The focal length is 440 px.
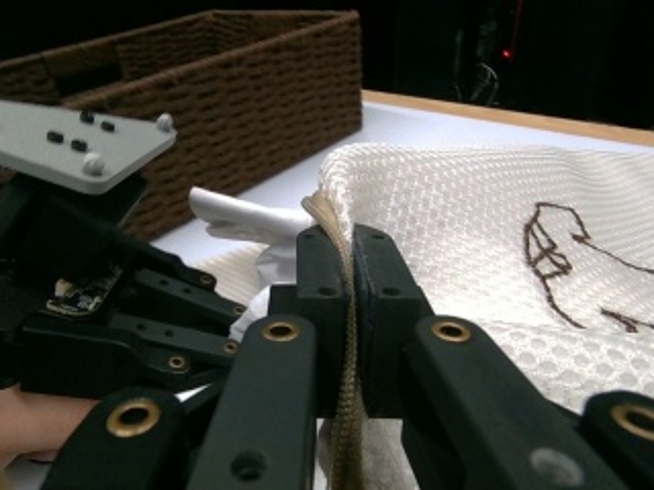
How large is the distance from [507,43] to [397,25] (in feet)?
1.686

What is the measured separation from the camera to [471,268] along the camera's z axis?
21.2 centimetres

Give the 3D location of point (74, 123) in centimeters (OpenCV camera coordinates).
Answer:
(-8.5, -4.1, 14.4)

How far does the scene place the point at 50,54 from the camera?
1.557 feet

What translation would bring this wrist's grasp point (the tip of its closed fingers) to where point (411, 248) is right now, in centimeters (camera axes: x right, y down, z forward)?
(3.5, -0.7, 8.5)

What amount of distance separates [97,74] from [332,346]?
0.569 m

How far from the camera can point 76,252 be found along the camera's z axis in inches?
5.66

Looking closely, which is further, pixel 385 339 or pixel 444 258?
pixel 444 258

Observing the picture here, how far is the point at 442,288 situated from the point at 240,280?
142 mm

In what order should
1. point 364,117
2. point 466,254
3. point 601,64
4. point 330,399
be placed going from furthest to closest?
1. point 601,64
2. point 364,117
3. point 466,254
4. point 330,399

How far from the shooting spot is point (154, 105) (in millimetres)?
318

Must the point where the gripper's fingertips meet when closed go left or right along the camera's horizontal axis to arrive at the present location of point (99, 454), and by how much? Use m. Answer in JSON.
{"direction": "left", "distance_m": 0.028}

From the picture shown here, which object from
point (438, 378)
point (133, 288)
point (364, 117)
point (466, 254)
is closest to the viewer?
point (438, 378)

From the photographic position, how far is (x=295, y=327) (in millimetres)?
73

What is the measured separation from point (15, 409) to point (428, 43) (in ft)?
5.609

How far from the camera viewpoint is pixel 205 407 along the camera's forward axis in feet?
0.218

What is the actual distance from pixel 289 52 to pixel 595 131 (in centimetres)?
31.2

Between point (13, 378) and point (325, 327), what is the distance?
0.117 meters

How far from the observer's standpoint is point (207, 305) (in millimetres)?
185

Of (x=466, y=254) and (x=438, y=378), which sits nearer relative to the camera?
(x=438, y=378)

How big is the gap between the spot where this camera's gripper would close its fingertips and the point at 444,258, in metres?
0.107

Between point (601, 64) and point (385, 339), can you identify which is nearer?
point (385, 339)

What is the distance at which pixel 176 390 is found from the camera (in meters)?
0.148

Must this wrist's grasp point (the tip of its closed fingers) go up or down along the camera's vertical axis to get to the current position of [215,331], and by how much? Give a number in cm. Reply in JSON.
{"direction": "down", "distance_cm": 2.9}

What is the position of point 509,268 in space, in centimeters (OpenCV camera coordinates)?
(8.9, 1.2, 22.2)

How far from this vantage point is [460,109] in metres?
0.524

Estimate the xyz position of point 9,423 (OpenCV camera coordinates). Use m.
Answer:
(-0.111, 0.063, 0.148)
